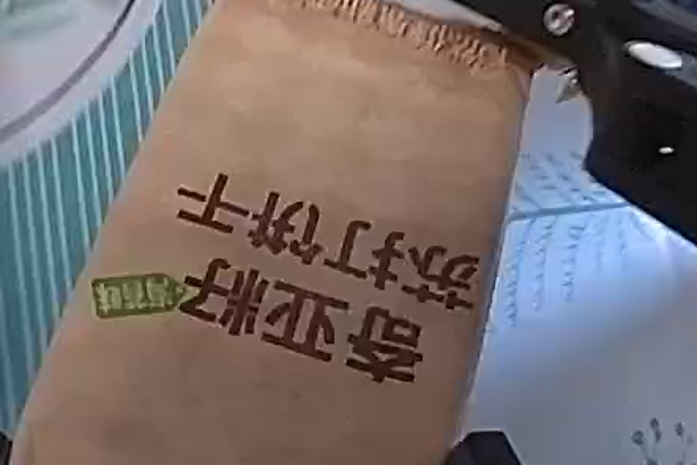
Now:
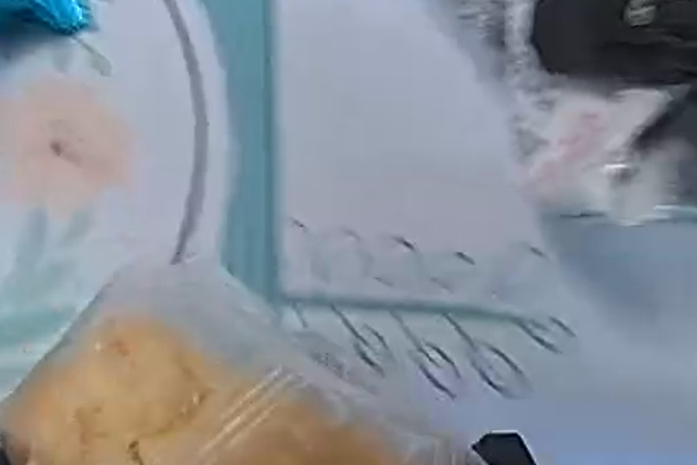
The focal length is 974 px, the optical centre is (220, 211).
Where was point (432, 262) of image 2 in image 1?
out of view
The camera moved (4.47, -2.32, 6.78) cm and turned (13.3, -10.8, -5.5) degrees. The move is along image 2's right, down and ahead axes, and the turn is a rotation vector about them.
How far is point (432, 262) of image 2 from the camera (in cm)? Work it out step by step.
In image 1: out of view, so can't triangulate
Depth by eye ≈ 21.3 cm
